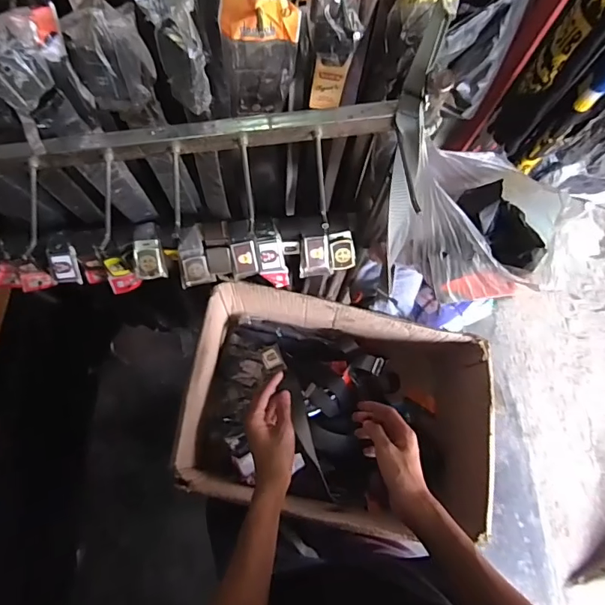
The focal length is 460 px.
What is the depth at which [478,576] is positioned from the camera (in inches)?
19.97

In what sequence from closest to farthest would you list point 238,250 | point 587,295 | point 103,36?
point 103,36 → point 238,250 → point 587,295

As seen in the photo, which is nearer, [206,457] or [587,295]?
[206,457]

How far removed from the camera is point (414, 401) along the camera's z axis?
3.488 feet

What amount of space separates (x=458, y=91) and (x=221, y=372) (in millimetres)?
728

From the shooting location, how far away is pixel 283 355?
100.2cm

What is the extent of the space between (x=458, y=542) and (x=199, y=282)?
48.6cm

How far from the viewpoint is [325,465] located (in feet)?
3.00

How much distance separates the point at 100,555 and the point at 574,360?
1662mm

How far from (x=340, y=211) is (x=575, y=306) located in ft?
4.66

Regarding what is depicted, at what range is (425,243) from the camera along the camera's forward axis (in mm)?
600

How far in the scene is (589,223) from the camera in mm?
1640

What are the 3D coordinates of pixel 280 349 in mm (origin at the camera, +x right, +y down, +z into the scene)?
(-53, 101, 1007)

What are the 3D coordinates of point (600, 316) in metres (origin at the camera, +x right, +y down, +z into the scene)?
(1.075, 0.045, 1.767)

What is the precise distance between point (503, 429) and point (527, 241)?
1136mm

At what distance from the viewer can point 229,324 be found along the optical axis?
3.410 feet

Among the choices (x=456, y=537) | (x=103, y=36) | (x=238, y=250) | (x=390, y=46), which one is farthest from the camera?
(x=238, y=250)

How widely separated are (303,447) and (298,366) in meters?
0.26

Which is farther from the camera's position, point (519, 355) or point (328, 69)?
point (519, 355)

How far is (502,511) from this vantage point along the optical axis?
147.2 centimetres

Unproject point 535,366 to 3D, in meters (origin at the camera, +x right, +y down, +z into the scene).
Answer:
(0.772, 0.207, 1.619)

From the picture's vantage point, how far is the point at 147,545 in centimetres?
145.4

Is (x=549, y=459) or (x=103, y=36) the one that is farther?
(x=549, y=459)
